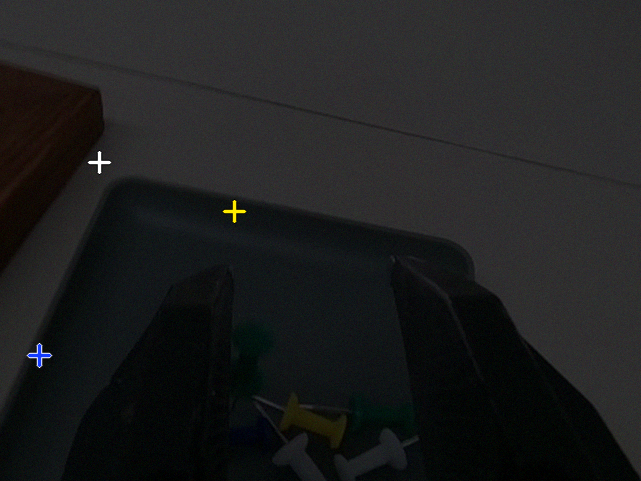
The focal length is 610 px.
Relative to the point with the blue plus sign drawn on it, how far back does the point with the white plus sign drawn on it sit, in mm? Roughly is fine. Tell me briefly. Around 51 mm deeper.
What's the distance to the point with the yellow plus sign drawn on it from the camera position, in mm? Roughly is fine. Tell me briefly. Estimated at 157 mm.
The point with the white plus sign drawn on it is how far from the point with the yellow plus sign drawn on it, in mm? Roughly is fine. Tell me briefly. roughly 46 mm
